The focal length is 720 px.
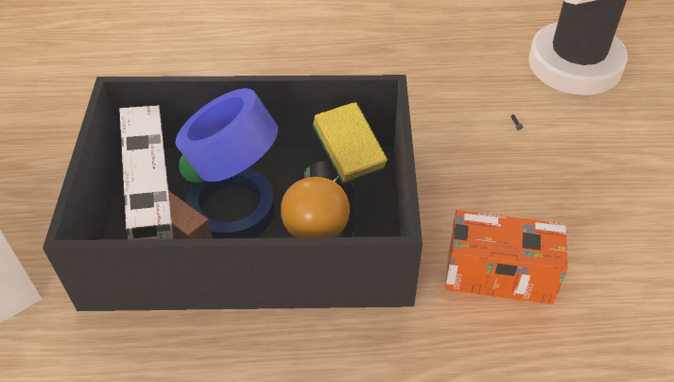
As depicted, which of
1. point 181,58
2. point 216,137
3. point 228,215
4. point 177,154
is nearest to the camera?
point 216,137

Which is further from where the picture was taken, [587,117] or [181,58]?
[181,58]

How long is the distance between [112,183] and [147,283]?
0.20 metres

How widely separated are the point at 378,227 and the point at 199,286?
9.16 inches

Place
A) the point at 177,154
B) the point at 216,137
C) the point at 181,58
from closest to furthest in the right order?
the point at 216,137 → the point at 177,154 → the point at 181,58

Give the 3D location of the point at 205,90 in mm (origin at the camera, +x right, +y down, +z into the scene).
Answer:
(-163, -125, 904)

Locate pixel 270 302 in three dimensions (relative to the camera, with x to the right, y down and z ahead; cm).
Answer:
(-7.4, 12.4, 80.9)

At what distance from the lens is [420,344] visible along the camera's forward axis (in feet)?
2.58

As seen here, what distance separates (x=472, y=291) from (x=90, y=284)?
0.42 m

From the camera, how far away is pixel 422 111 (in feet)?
3.38

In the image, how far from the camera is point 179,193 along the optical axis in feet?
3.05

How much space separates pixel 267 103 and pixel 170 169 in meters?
0.16

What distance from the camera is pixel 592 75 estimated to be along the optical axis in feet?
3.36

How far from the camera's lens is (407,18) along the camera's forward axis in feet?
3.84

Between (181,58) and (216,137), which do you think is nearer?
(216,137)

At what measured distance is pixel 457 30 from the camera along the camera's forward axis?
1.15 meters

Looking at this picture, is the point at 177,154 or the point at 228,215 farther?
the point at 177,154

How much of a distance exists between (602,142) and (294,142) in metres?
0.42

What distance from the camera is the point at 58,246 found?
73.2cm

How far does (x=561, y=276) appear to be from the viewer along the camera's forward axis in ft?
2.54

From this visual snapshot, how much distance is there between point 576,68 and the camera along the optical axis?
3.389 feet

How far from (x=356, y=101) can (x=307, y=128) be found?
7.9 centimetres

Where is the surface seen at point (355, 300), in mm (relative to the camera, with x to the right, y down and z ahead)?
(21, 122, 807)
